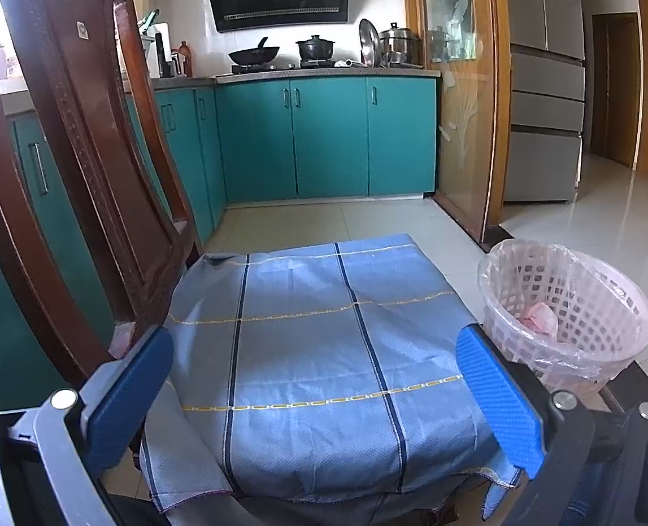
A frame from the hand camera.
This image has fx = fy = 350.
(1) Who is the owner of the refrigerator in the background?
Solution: The photo cannot show that.
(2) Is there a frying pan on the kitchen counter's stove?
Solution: Yes, a black frying pan is resting on the stove.
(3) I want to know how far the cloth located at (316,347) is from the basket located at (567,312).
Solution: Around 446 millimeters.
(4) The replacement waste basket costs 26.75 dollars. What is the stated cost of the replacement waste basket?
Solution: 26.75 dollars
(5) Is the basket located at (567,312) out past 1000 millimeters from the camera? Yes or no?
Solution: No.
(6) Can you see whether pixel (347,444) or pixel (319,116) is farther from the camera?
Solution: That would be pixel (319,116).
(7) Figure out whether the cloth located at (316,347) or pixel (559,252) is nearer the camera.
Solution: The cloth located at (316,347).
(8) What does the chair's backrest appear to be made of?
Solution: The backrest appears to be made of dark, polished wood.
